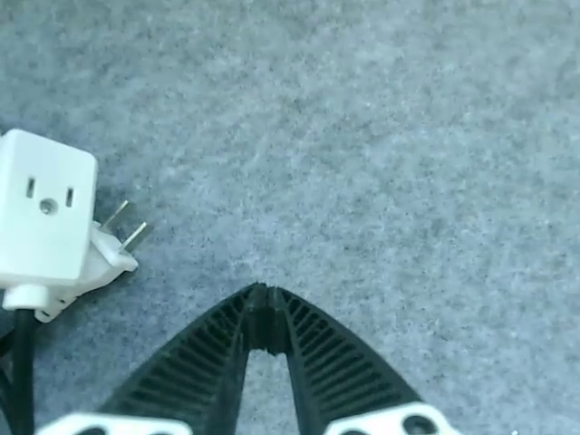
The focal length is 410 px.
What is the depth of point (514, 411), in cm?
15.2
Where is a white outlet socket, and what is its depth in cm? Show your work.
Position in the image: (47, 176)
Edges: (48, 140), (48, 285)
Apparent size = 285 - 140 = 145 px
True size ≈ 4.7 cm
Depth = focal length * true size / apparent size = 410 * 4.7 / 145 = 13.3 cm
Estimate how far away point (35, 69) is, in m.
0.167
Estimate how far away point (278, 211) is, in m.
0.159
